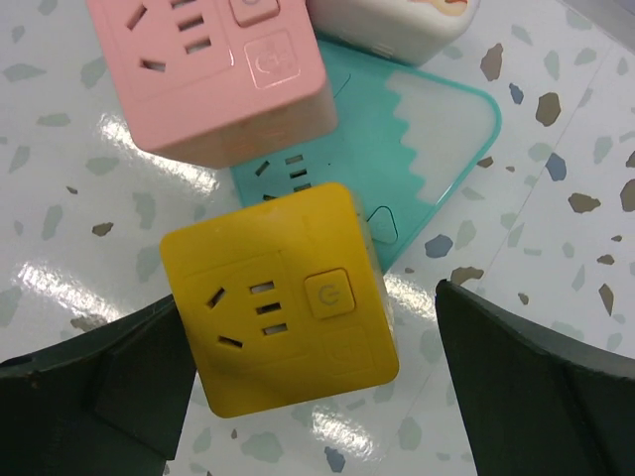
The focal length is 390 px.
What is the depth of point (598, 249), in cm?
22.1
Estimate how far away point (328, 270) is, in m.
0.107
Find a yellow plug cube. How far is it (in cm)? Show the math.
Pixel: (276, 280)
Edge pixels: (254, 206), (312, 399)
Span in pixels = √((312 − 254)² + (399 − 206)²) = 202 px
Actual span ≈ 5.7 cm
Depth = focal length × actual span / span in pixels = 390 × 5.7 / 202 = 11.0 cm
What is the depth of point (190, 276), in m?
0.112
